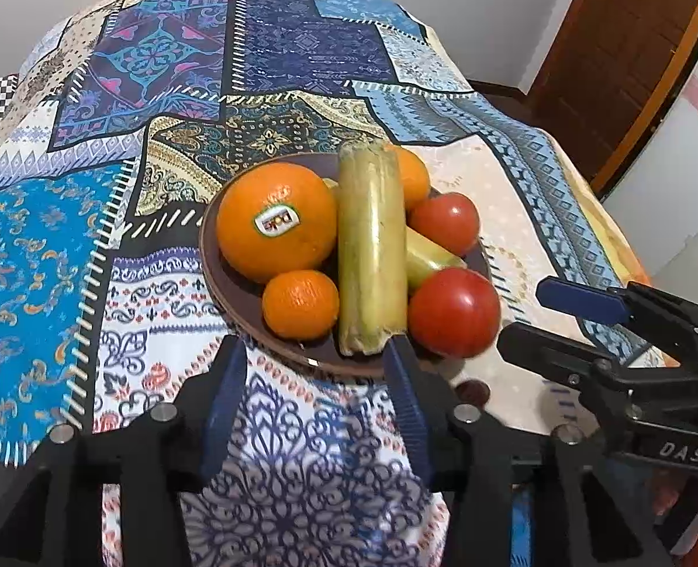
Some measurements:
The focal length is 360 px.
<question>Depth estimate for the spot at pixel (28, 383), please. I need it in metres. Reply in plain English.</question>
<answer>Along the camera's viewing axis, the spot at pixel (28, 383) is 0.126 m out.</answer>
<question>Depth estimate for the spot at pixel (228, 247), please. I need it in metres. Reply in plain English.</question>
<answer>Along the camera's viewing axis, the spot at pixel (228, 247) is 0.172 m out.</answer>
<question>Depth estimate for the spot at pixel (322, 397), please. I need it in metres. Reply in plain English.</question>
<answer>Along the camera's viewing axis, the spot at pixel (322, 397) is 0.177 m out.</answer>
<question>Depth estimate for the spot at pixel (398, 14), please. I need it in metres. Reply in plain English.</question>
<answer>Along the camera's viewing axis, the spot at pixel (398, 14) is 0.492 m out.</answer>
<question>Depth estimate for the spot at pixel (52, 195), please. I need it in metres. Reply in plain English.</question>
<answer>Along the camera's viewing axis, the spot at pixel (52, 195) is 0.220 m out.</answer>
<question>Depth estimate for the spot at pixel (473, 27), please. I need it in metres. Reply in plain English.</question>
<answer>Along the camera's viewing axis, the spot at pixel (473, 27) is 1.423 m out.</answer>
